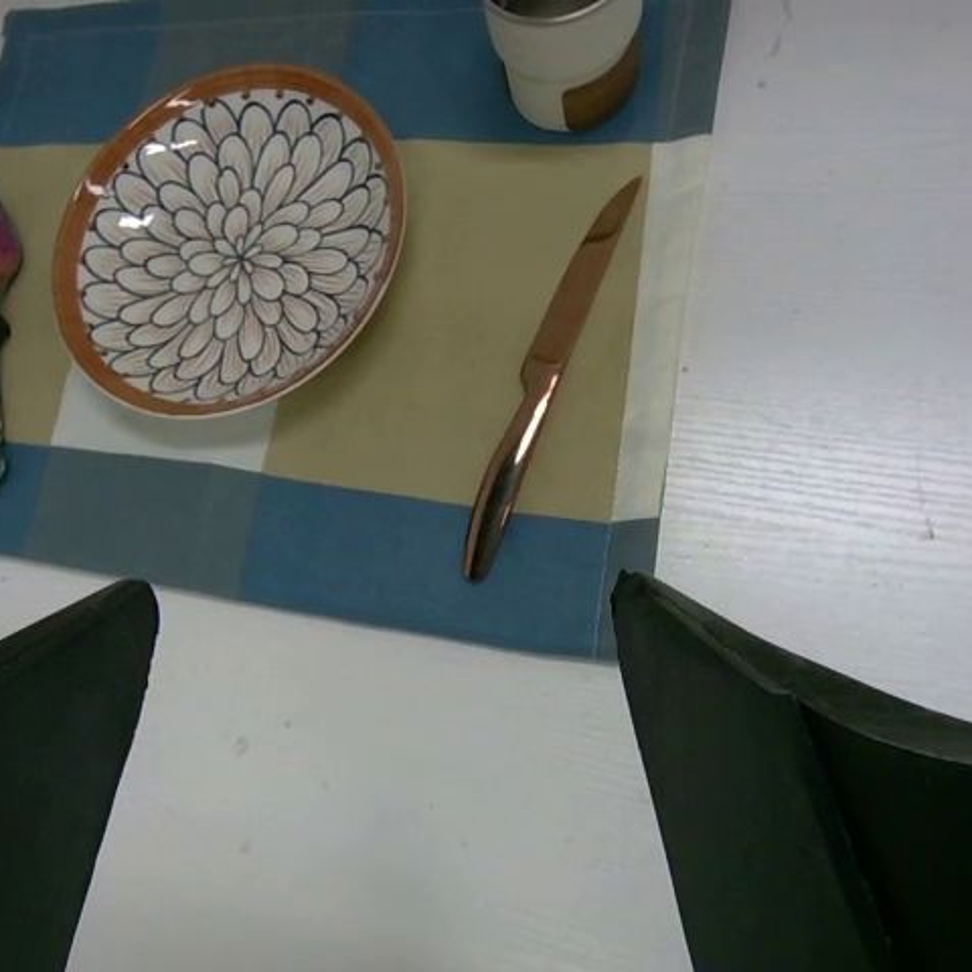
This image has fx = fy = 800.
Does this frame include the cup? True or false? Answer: True
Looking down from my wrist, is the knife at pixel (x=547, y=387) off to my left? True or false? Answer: False
